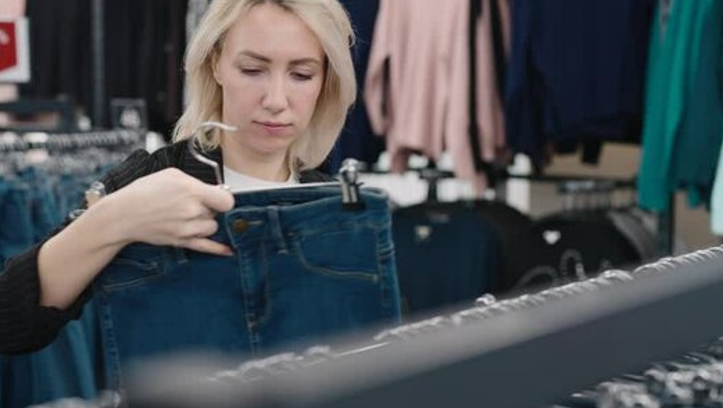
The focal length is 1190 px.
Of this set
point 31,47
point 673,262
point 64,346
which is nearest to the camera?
point 673,262

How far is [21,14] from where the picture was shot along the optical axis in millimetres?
5285

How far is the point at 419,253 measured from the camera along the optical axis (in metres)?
4.03

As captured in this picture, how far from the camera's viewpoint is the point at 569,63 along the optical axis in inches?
154

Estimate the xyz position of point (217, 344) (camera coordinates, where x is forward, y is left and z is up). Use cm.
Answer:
(159, 19, -19)

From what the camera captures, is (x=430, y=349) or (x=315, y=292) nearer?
(x=430, y=349)

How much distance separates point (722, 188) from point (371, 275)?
83.7 inches

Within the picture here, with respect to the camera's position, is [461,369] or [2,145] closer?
[461,369]

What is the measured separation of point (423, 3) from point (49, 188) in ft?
5.27

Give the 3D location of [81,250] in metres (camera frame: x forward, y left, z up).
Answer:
(1.46, 0.34, -0.06)

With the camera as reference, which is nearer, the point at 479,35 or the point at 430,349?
the point at 430,349

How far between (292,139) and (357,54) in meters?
2.49

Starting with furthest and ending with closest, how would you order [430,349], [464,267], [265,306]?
[464,267] > [265,306] > [430,349]

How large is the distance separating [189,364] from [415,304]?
134 inches

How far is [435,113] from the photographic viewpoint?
13.6 feet

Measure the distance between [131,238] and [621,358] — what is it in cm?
75

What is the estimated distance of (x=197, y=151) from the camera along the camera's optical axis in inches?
72.9

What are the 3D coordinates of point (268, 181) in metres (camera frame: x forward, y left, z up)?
(1.88, 0.15, 0.04)

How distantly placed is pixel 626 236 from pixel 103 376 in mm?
1715

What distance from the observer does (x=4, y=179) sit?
3.01m

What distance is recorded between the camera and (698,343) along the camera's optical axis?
91cm

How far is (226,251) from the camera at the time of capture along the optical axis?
1.54 meters

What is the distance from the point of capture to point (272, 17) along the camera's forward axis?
1770mm
